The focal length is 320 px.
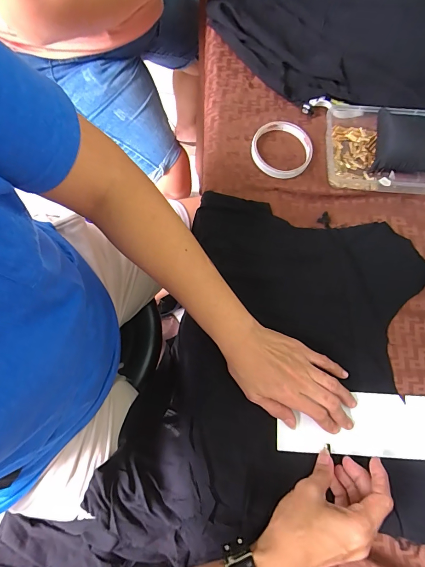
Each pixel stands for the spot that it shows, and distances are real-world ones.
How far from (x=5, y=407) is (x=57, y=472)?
0.250 m

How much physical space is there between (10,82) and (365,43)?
1.589 feet

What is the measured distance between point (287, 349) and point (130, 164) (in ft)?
0.876

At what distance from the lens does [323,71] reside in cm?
48.0

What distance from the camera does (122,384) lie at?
517 millimetres

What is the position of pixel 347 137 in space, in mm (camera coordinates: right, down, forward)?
(196, -211, 458)

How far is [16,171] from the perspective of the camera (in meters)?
0.243

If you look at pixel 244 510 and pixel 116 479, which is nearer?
pixel 244 510

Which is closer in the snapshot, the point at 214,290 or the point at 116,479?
the point at 214,290

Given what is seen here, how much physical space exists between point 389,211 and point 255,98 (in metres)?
0.256

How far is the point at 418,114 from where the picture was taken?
445 millimetres

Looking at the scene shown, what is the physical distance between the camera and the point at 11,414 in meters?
0.239

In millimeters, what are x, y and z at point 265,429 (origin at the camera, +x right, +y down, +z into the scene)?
(70, 194, 421)

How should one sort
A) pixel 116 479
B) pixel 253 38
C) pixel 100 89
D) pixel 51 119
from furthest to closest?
pixel 100 89 > pixel 253 38 > pixel 116 479 > pixel 51 119

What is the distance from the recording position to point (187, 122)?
3.518 ft

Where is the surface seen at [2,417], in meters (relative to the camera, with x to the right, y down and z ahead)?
(-0.154, 0.098, 0.231)

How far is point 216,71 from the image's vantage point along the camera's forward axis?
1.570 feet

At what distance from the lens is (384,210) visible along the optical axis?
456 millimetres

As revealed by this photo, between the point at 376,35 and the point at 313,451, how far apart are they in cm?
57.3

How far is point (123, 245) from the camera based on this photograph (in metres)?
0.323

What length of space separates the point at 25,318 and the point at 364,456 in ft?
1.312

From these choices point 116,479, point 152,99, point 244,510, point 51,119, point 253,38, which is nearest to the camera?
point 51,119
